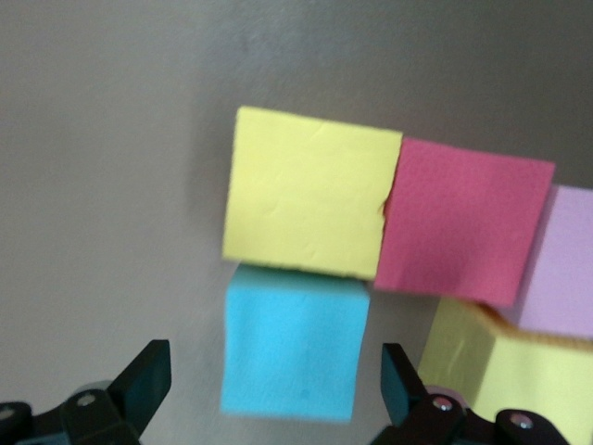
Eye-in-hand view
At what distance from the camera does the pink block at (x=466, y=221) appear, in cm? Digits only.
14.0

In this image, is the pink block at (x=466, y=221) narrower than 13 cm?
Yes.

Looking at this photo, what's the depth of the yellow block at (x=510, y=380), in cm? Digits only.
15.5

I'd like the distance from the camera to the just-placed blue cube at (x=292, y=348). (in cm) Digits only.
14.8

